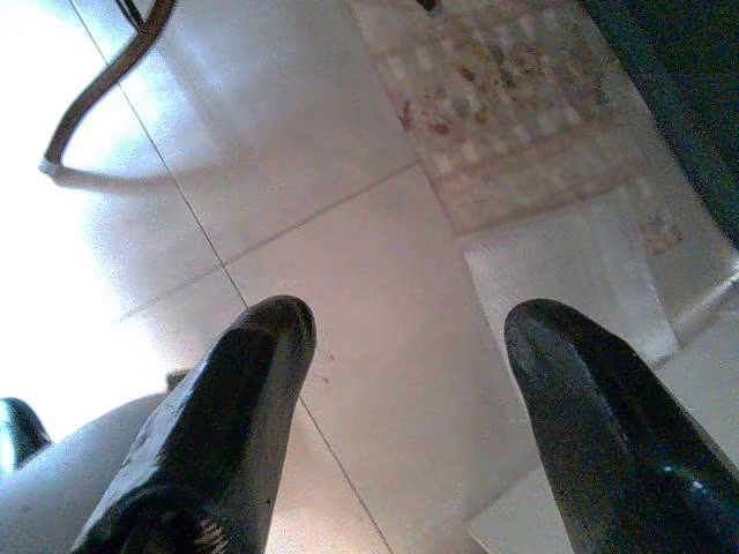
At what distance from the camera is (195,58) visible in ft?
2.218

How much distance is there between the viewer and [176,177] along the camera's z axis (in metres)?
0.648

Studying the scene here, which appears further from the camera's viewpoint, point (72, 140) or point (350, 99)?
point (350, 99)

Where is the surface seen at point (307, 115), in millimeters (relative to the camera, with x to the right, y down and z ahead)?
(-90, -240, 701)

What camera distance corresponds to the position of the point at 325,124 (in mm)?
705

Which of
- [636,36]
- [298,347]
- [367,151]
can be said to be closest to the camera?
[298,347]

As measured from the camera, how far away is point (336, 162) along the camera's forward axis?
700mm

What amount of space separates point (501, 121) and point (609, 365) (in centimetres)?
77.3

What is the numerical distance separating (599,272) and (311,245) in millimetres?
482

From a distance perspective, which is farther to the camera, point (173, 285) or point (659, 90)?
point (659, 90)

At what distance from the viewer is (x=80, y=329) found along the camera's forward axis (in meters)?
0.597

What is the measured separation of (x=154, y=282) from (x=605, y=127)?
788 mm

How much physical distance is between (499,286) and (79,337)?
597 millimetres

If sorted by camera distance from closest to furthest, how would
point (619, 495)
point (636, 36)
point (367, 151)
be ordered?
point (619, 495)
point (367, 151)
point (636, 36)

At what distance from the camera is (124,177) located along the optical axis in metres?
0.633

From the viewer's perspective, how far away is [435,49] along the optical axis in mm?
763

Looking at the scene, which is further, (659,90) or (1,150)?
(659,90)

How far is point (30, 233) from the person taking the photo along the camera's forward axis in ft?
1.958

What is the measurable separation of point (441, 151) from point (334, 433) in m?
0.459

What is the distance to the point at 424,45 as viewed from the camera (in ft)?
2.492

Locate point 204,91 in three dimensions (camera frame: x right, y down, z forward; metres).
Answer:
(-0.236, -0.266, 0.672)

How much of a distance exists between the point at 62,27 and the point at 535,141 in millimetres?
732

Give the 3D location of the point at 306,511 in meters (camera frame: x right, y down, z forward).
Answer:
(-0.082, 0.324, 0.630)
